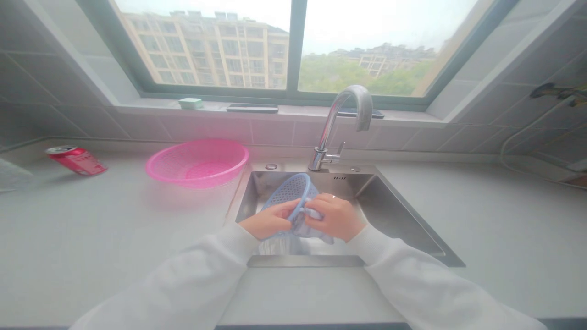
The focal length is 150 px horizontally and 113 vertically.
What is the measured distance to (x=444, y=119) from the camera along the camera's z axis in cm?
51.5

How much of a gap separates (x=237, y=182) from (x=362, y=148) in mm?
497

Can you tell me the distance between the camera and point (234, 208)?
37.6 cm

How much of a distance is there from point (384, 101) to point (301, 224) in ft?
2.271

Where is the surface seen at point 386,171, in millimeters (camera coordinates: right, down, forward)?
(423, 36, 618)

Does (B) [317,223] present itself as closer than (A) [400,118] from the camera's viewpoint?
Yes

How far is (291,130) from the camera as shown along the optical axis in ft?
1.684

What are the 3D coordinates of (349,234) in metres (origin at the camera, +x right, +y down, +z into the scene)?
(0.113, 0.165, 0.262)

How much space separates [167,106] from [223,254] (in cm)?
58.6

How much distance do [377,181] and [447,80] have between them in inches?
20.58

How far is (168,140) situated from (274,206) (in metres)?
0.551

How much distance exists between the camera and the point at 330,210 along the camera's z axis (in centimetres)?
26.2

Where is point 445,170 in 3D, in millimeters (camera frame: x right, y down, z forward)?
(694, 29, 636)

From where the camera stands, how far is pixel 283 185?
541mm

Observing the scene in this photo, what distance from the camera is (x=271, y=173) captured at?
573mm

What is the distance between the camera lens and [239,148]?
1.844 ft

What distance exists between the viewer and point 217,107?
495 millimetres

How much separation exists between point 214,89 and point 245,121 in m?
0.290

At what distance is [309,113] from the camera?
48.7 cm

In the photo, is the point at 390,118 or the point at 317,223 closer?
the point at 317,223
